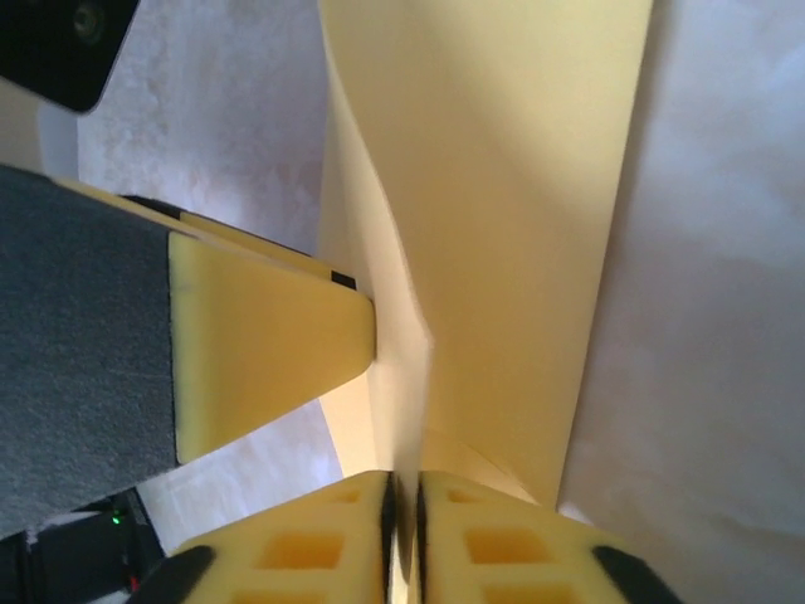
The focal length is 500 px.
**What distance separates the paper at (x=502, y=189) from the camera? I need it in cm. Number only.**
9.8

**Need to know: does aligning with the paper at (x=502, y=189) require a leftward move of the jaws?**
No

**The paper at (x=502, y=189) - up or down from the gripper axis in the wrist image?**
up

